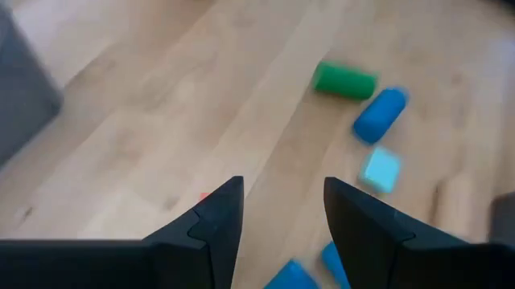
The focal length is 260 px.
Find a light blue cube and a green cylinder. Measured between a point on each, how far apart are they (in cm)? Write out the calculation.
Light blue cube: at (381, 169), depth ~ 24.2 cm
Green cylinder: at (344, 82), depth ~ 26.5 cm
Offset in the image plane ~ 9.1 cm
Depth offset = 26.5 - 24.2 = 2.3 cm
Total distance = sqrt(offset in the image plane**2 + depth offset**2) = sqrt(9.1**2 + 2.3**2) = 9.4 cm
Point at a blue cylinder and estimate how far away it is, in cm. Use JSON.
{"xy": [380, 116], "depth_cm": 25.3}
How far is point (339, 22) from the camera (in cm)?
33.1
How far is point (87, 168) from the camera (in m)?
0.207
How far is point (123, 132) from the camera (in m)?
0.224
